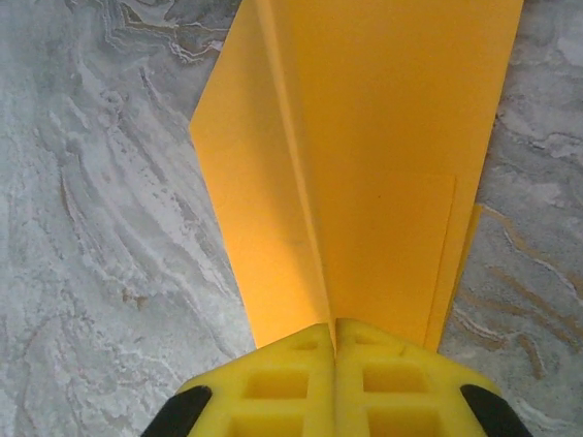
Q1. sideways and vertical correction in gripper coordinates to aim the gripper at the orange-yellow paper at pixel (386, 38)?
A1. 14 millimetres right, then 62 millimetres up

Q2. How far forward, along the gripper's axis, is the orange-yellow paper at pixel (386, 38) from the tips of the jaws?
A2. 46 millimetres

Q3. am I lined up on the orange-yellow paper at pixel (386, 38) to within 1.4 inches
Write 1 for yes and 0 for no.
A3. 0

